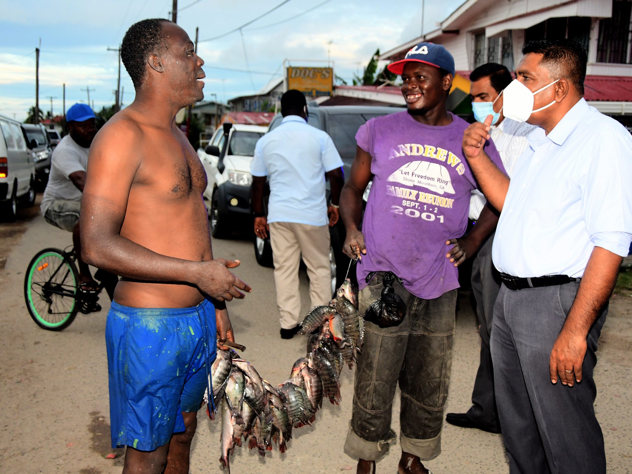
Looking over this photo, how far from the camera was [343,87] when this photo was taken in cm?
2459

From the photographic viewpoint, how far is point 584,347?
7.32 feet

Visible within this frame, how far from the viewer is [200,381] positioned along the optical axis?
2.56 meters

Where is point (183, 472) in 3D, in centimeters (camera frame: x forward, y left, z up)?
(271, 61, -109)

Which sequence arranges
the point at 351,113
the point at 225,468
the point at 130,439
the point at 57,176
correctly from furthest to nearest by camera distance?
the point at 351,113 > the point at 57,176 > the point at 225,468 > the point at 130,439

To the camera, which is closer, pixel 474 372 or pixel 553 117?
pixel 553 117

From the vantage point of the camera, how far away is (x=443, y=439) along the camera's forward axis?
3.98 meters

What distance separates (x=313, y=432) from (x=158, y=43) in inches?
110

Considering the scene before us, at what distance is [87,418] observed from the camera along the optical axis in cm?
421

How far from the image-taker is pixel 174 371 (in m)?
2.36

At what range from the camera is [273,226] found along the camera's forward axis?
5.86m

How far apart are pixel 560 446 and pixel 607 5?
1309 cm

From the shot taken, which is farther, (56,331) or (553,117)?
(56,331)

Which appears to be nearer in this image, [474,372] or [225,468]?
[225,468]

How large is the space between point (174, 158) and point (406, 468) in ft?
7.40

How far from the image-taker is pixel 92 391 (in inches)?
182

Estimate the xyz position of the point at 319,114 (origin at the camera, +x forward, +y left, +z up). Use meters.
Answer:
(7.45, -0.05, 1.57)

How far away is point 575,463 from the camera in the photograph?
2.41 meters

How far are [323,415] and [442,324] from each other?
151 cm

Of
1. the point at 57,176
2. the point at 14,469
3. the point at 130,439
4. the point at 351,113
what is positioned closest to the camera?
the point at 130,439

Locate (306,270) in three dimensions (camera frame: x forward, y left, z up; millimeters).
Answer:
(8529, 143, -492)

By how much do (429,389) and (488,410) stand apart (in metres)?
1.00

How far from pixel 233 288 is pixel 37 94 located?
59.2m
